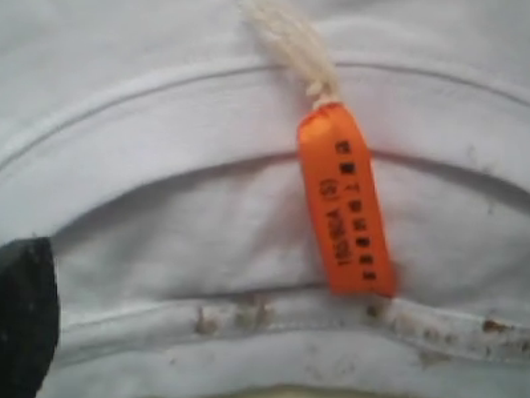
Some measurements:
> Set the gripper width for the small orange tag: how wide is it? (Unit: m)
~0.013 m
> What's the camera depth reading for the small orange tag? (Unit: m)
~0.128 m
